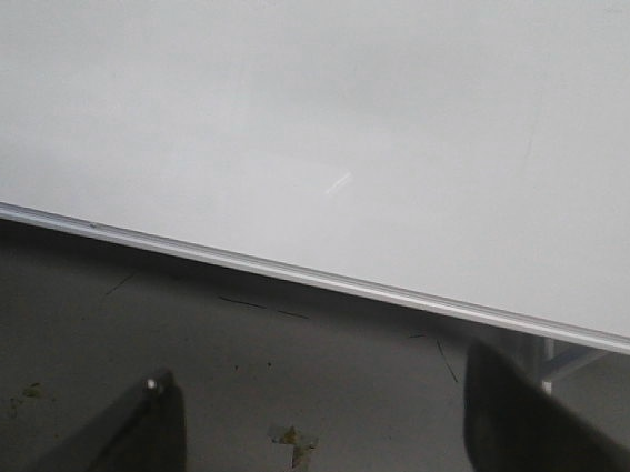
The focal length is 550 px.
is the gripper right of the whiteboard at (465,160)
No

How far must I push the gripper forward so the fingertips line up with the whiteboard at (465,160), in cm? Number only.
30

